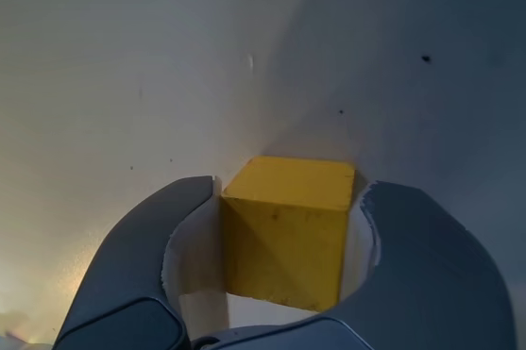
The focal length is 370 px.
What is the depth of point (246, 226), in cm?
11.3
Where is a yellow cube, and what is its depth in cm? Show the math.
Pixel: (285, 206)
Opposite edges: (222, 222), (344, 238)
Apparent size = √((344 - 222)² + (238 - 222)²) = 123 px
Real size ≈ 3.6 cm
Distance = focal length × real size / apparent size = 370 × 3.6 / 123 = 10.8 cm
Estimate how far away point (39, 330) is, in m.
0.282
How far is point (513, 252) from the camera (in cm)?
13.0
